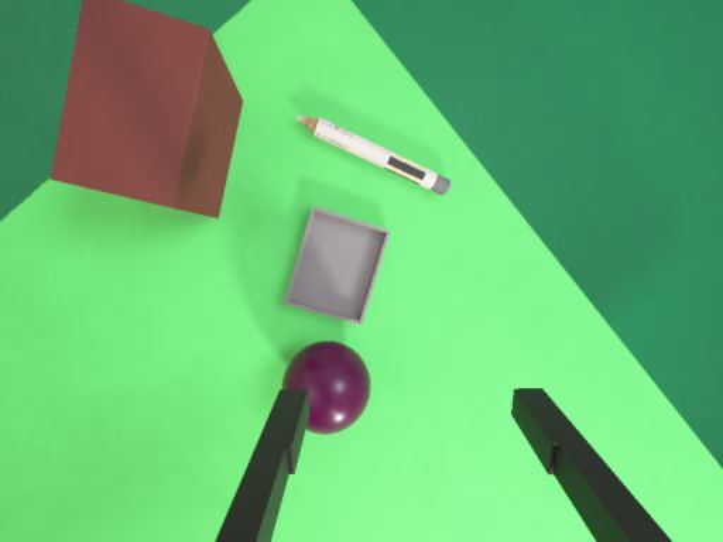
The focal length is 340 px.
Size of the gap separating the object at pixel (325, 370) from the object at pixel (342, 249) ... 0.019 metres
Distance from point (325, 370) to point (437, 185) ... 0.168 metres
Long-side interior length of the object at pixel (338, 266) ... 0.075 metres
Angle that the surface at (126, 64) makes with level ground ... 0 deg
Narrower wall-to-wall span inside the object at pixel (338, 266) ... 0.060 metres
